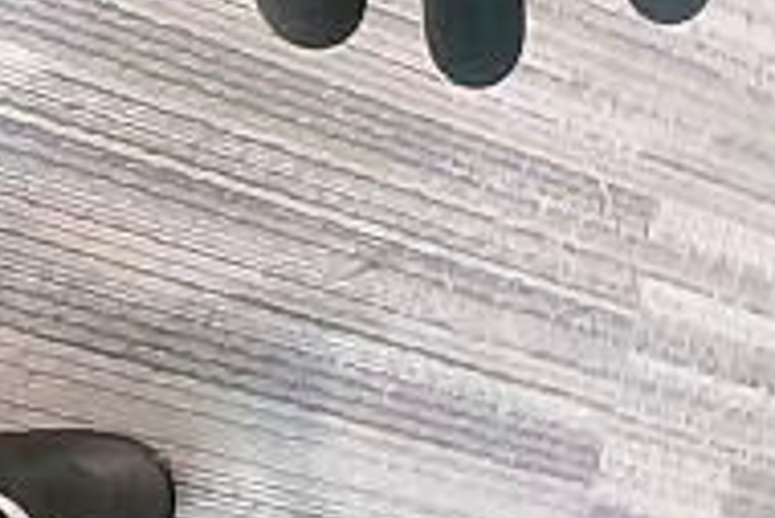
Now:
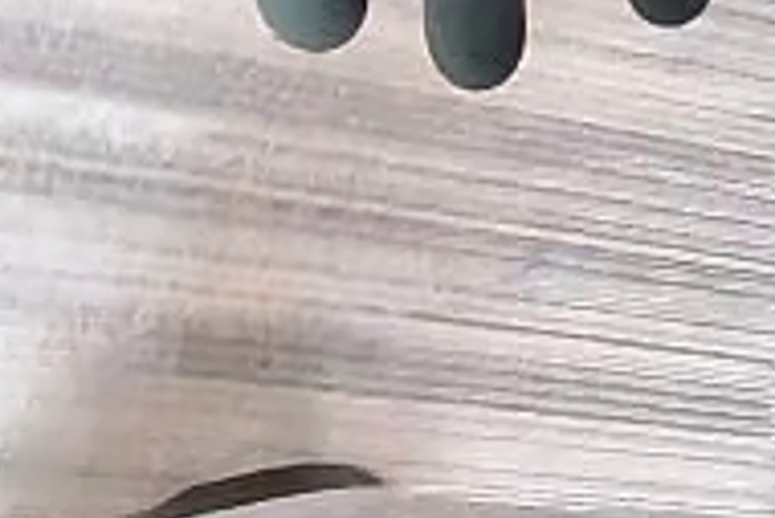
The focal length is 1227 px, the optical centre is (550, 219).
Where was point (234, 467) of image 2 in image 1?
[4, 422]
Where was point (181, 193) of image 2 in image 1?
[9, 129]
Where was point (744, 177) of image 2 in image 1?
[621, 214]
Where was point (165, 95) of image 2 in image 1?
[15, 26]
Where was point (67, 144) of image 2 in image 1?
out of view
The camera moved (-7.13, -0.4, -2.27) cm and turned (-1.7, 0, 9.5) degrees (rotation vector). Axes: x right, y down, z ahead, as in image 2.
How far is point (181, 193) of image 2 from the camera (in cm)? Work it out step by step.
Match in image 1: (9, 129)
Lens distortion: small
Corrected for the turn = (9, 129) rotated by (1.7, 0, -9.5) degrees = (-2, 183)
Disparity in x = -2 - 181 = -183 px
Pixels from centre = -2 - 550 = -552 px
Depth = (focal length * move right - pixels from centre * move ahead) / disparity = (1227 * (-7.13) - (-552) * (-2.27)) / (-183) = (-8748.51 - 1253.04) / (-183) = -10001.55 / (-183) = 54.7 cm
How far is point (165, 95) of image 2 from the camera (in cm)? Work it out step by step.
Match in image 1: (15, 26)
Lens distortion: small
Corrected for the turn = (15, 26) rotated by (1.7, 0, -9.5) degrees = (-15, 80)
Disparity in x = -15 - 165 = -180 px
Pixels from centre = -15 - 550 = -565 px
Depth = (focal length * move right - pixels from centre * move ahead) / disparity = (1227 * (-7.13) - (-565) * (-2.27)) / (-180) = (-8748.51 - 1282.55) / (-180) = -10031.06 / (-180) = 55.7 cm
